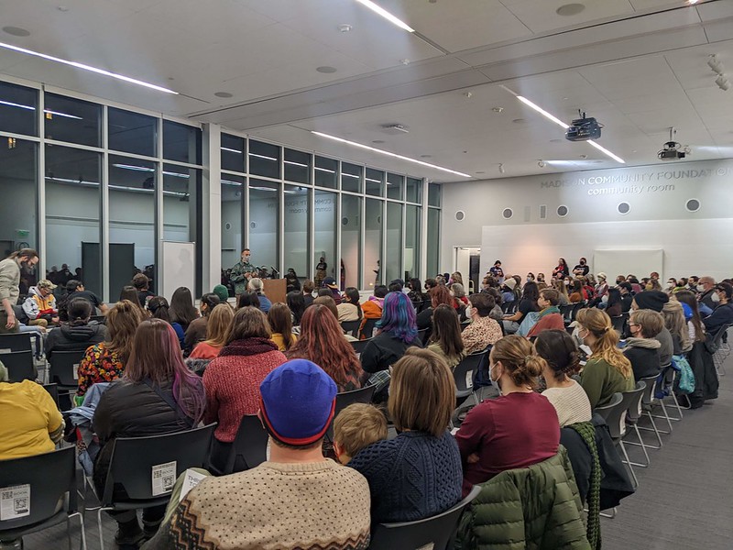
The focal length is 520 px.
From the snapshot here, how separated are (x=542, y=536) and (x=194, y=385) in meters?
1.68

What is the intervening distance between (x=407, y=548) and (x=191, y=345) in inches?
129

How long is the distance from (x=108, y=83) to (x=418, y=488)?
8559 mm

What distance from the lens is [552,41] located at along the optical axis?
632 cm

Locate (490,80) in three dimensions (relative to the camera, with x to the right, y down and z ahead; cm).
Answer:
(185, -290, 772)

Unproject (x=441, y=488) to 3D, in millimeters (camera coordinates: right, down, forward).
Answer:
(233, 663, 1613)

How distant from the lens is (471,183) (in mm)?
18000

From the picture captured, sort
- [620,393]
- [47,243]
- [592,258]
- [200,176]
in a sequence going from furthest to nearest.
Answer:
[592,258] → [200,176] → [47,243] → [620,393]

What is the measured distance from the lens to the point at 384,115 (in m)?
9.84

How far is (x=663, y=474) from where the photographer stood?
398cm

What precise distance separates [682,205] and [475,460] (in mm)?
15086

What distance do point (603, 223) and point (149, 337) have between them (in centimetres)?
1541

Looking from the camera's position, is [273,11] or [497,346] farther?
[273,11]

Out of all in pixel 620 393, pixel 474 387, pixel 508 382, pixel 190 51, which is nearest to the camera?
pixel 508 382

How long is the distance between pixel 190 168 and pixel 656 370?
9.17 meters

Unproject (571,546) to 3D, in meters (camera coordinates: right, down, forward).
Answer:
(0.77, 1.02, 1.94)

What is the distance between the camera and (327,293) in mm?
6469

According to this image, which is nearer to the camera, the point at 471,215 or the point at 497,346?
the point at 497,346

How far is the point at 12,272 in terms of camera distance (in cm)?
637

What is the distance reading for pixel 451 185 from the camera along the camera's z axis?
727 inches

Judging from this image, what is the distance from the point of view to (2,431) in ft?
7.15

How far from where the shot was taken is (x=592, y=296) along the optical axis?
36.7 ft

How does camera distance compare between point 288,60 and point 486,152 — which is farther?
point 486,152
